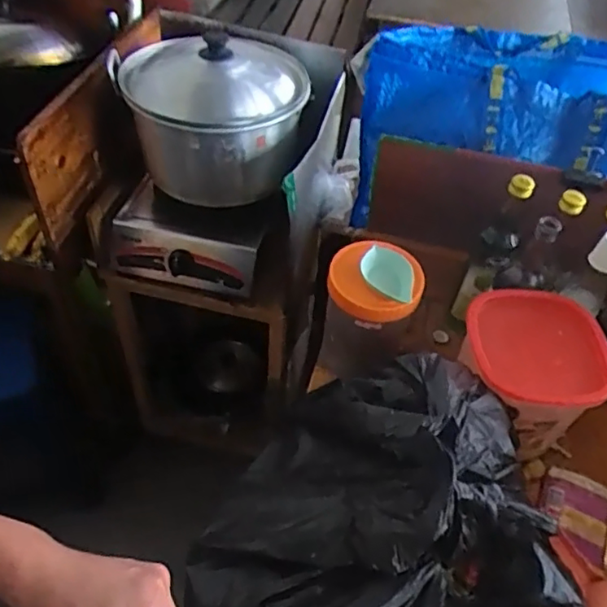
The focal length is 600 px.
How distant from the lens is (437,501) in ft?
1.538

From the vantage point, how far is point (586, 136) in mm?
876

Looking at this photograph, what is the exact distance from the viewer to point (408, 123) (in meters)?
0.964

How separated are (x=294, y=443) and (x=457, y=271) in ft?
1.443

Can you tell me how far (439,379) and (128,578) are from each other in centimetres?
35.5

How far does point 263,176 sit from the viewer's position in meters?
1.022

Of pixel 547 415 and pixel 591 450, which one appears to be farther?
pixel 591 450

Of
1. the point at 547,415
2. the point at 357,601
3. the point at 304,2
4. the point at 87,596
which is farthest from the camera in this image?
the point at 304,2

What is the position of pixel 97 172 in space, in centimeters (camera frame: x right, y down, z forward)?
(-40.9, -26.1, 118.9)

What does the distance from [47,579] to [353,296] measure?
1.592 ft

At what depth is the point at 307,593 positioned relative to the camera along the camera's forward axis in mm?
492

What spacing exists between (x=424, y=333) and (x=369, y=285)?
25.4cm

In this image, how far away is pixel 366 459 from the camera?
0.567 m

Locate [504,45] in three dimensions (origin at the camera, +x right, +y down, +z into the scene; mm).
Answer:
(327, -420, 974)

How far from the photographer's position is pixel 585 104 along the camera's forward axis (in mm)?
909

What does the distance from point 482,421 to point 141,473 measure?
122.3cm

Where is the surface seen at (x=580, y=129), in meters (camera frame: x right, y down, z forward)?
(0.409, -0.257, 0.886)

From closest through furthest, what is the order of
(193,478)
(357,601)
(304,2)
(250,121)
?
(357,601)
(250,121)
(193,478)
(304,2)

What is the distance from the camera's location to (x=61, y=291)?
1206 mm

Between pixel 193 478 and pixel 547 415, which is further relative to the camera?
pixel 193 478

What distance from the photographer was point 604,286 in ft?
2.546

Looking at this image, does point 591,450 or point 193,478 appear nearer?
point 591,450

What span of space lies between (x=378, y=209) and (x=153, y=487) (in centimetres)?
102.1
